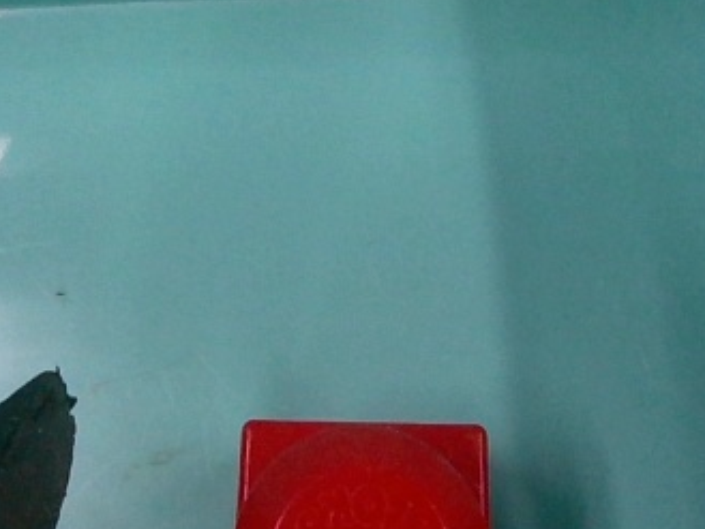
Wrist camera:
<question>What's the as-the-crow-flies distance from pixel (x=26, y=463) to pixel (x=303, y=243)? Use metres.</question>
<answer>0.08 metres</answer>
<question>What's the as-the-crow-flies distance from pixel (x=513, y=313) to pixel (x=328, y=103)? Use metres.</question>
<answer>0.05 metres</answer>
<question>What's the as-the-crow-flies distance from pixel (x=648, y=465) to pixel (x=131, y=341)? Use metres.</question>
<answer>0.09 metres</answer>
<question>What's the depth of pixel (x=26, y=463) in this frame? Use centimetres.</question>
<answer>9 centimetres</answer>
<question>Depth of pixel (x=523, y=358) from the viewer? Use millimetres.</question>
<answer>147 millimetres</answer>
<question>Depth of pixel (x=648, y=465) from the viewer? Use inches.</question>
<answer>6 inches</answer>
